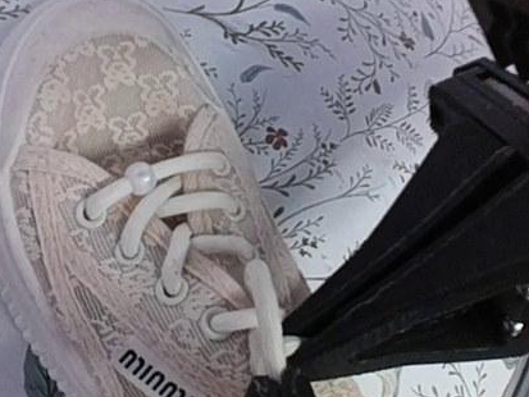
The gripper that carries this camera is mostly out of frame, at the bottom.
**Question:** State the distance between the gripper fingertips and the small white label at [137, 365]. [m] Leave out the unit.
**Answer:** 0.036

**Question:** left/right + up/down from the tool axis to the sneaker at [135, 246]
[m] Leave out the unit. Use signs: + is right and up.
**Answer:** -0.040, 0.019

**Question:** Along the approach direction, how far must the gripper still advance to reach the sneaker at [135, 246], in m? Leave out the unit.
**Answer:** 0.032

